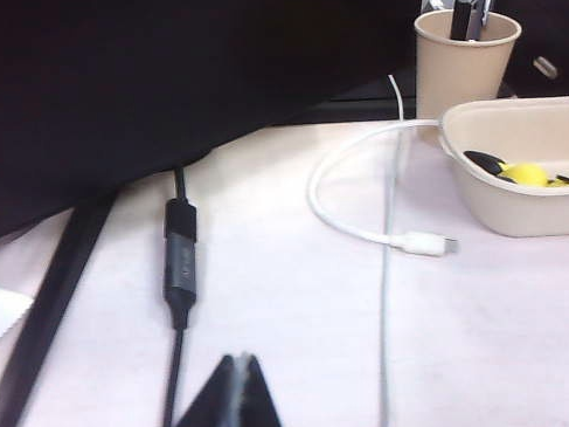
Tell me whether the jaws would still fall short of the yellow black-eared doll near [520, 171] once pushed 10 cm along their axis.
Yes.
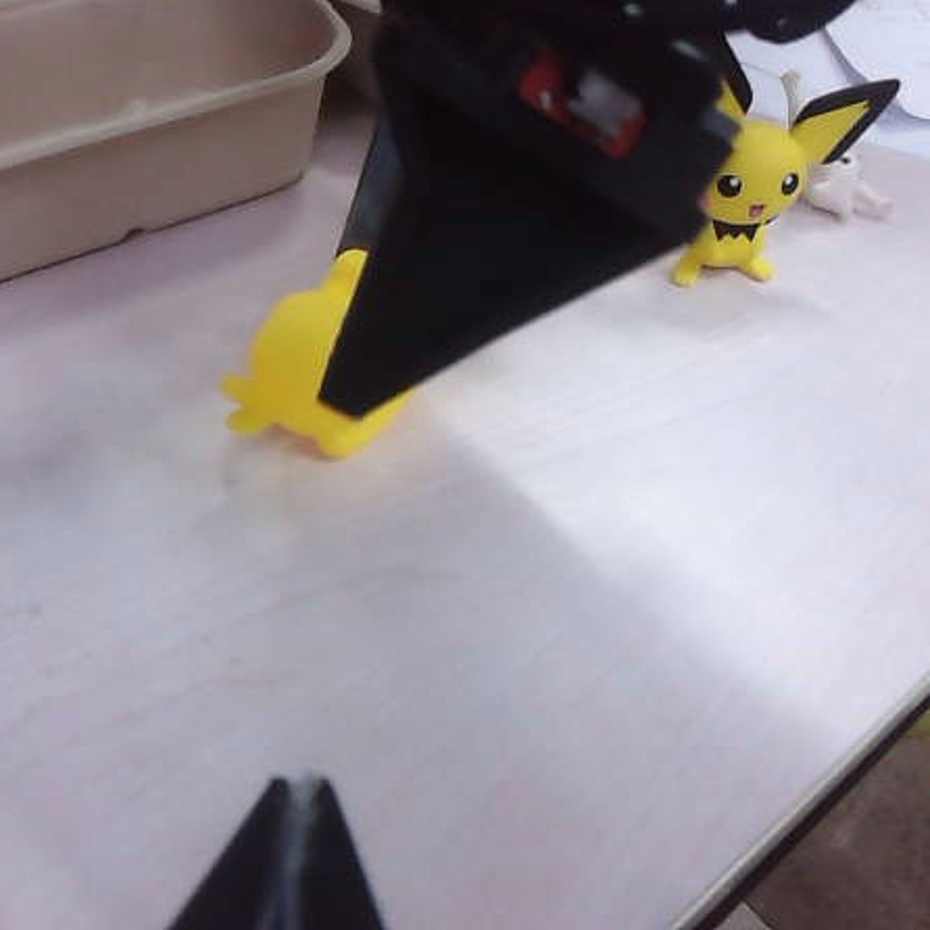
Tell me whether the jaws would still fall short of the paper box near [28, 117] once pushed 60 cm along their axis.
No.
